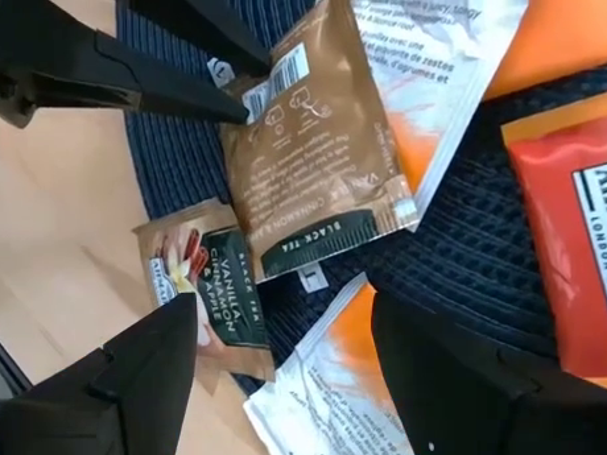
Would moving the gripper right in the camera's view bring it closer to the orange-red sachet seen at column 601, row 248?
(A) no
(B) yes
(B)

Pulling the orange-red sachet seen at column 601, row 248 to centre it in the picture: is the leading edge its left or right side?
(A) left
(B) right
(A)

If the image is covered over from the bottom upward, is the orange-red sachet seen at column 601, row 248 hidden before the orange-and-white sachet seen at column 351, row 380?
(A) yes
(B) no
(B)

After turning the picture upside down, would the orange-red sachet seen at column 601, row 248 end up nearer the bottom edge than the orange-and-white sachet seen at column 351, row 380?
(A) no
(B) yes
(B)

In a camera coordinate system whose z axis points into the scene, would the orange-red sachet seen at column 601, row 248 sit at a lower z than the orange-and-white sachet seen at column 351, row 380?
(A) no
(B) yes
(B)

